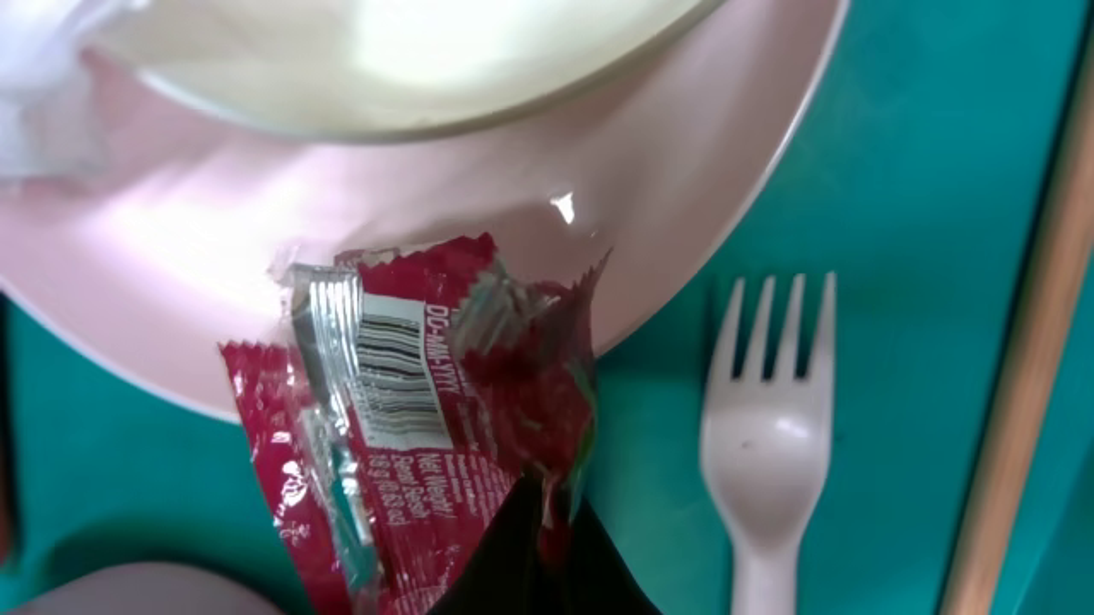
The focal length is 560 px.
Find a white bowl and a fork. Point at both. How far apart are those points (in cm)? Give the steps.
White bowl: at (317, 69), depth ≈ 11.1 cm
Fork: at (764, 445), depth ≈ 11.1 cm
Offset in the image plane ≈ 11.8 cm
Depth offset = 11.1 - 11.1 = 0.0 cm
Total distance = sqrt(offset in the image plane^2 + depth offset^2) = sqrt(11.8^2 + 0.0^2) = 11.8 cm
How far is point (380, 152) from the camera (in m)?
0.11
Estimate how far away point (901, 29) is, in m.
0.10
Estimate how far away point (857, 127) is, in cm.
10.1
